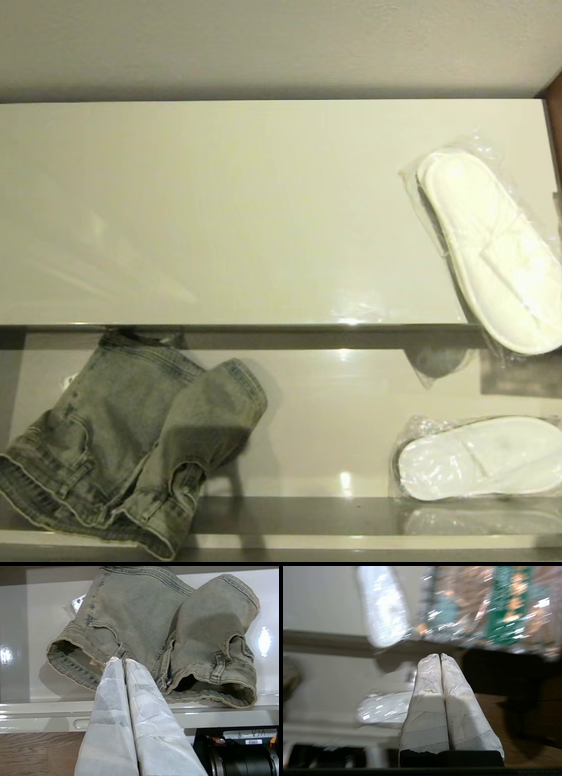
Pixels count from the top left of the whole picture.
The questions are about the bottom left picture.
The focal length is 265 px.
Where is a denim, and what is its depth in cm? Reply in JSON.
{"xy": [148, 625], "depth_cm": 45.4}
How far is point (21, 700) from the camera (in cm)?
49.5
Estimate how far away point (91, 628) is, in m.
0.441
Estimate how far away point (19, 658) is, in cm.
50.6
